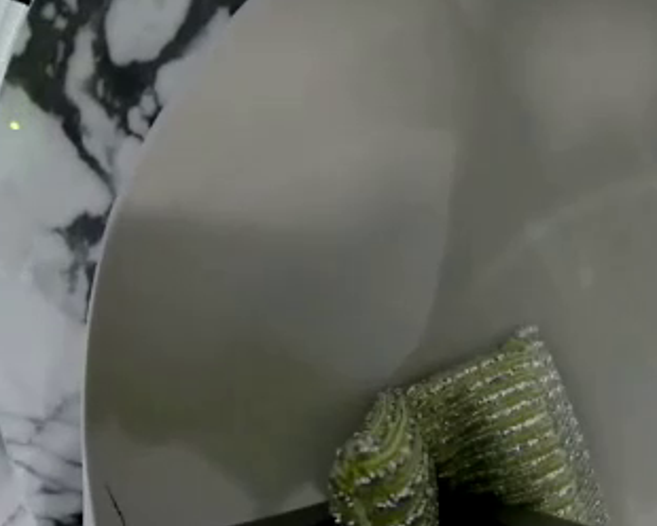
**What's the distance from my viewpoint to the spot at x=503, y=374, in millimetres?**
About 83 mm

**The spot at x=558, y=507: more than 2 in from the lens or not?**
Yes

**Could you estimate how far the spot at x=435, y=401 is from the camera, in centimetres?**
About 8.6 cm

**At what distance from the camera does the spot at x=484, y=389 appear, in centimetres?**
About 8.3 cm

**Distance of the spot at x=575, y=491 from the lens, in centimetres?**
About 6.8 cm

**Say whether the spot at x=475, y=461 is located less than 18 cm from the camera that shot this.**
Yes

